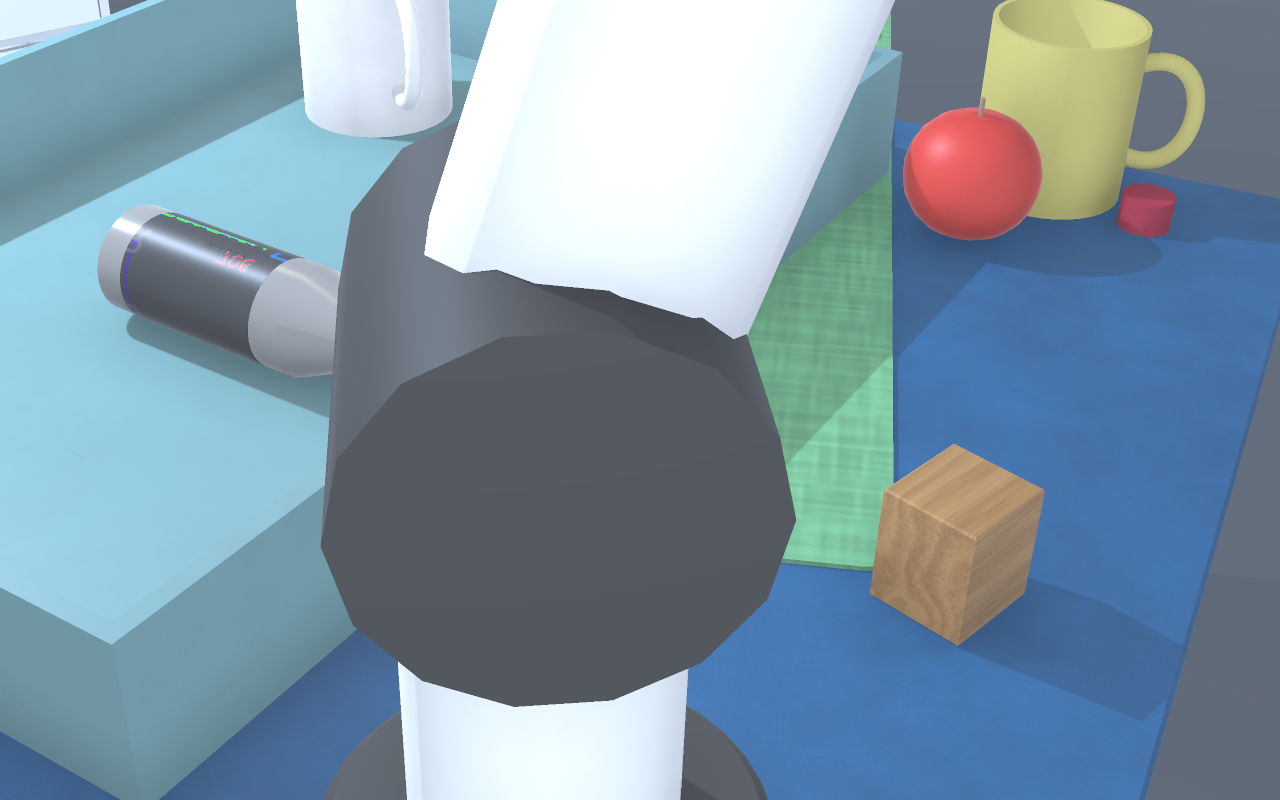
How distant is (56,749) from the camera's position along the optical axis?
0.58 metres

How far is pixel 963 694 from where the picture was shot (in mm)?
630

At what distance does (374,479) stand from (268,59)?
0.77 m

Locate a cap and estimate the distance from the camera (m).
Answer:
[1146,210], 0.935 m

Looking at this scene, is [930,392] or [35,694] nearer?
[35,694]

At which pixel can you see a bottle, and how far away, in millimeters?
[222, 289], 769 millimeters

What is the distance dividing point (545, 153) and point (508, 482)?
0.07m

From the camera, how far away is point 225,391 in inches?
30.58

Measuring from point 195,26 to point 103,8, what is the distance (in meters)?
1.40

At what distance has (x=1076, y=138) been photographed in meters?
0.93

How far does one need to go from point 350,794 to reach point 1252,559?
5.088 ft

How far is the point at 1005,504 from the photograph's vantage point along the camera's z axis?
641 mm

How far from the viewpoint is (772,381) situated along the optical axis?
0.80 meters

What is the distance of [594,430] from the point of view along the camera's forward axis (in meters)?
0.38

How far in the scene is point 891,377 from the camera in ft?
2.65

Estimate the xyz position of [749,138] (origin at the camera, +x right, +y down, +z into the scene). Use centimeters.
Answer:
(2.4, -5.6, 36.2)

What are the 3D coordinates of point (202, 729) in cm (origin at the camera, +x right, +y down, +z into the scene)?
(-15.1, 11.4, 58.1)

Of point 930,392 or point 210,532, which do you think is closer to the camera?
point 210,532

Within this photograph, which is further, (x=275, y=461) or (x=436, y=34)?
(x=436, y=34)
